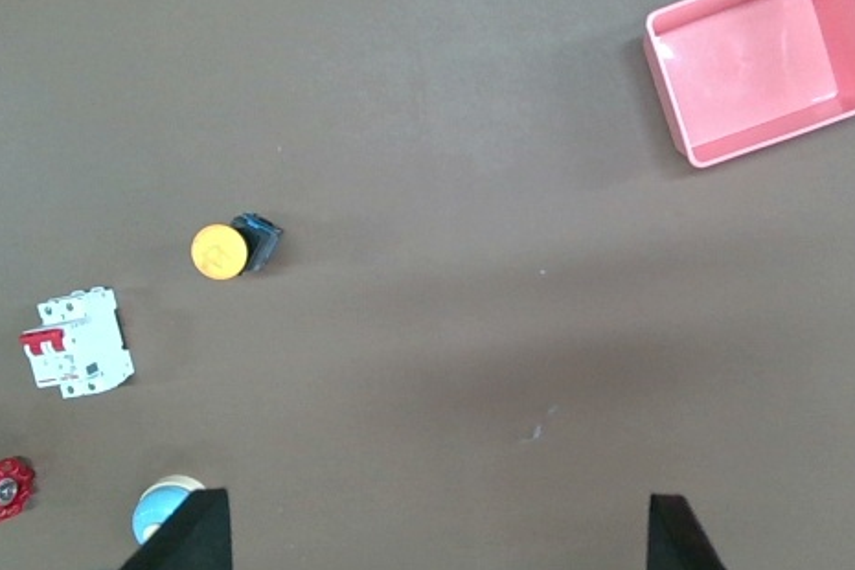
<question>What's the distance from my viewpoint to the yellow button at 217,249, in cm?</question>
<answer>~49.5 centimeters.</answer>
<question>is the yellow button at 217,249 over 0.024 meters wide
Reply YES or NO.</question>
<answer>YES.</answer>
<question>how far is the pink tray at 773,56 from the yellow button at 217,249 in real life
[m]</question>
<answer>~0.430 meters.</answer>
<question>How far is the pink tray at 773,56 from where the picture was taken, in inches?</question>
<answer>~21.0 inches.</answer>
